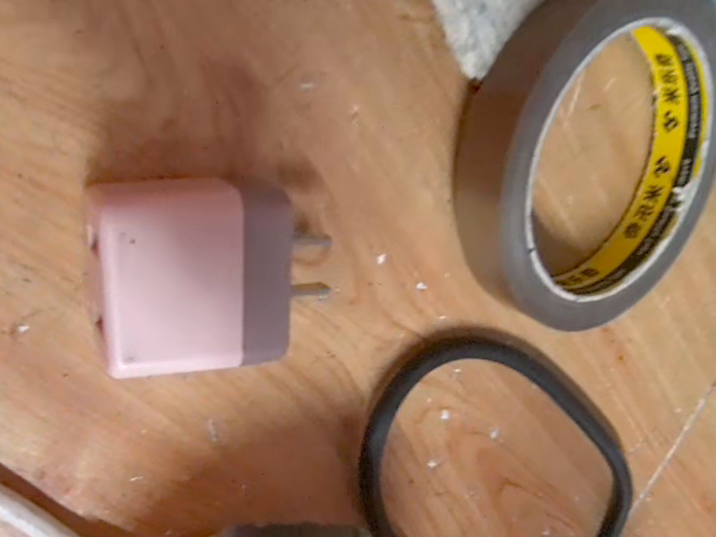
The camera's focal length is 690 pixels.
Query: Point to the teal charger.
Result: not visible
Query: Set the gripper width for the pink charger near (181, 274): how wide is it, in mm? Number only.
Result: 47
